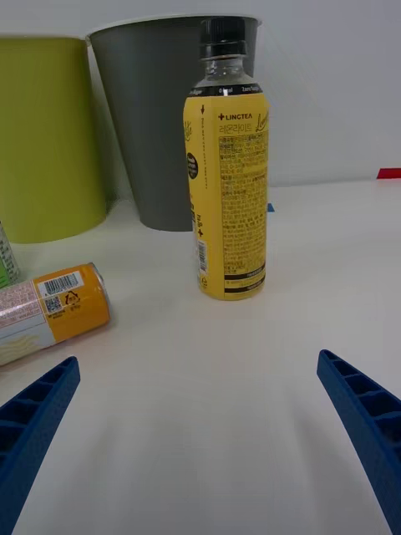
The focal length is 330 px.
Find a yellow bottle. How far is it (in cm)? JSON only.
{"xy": [225, 175], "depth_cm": 23.2}
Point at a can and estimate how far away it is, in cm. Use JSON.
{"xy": [50, 311], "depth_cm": 23.1}
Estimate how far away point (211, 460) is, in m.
0.170
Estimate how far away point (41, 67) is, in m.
0.342
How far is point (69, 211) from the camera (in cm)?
43.3
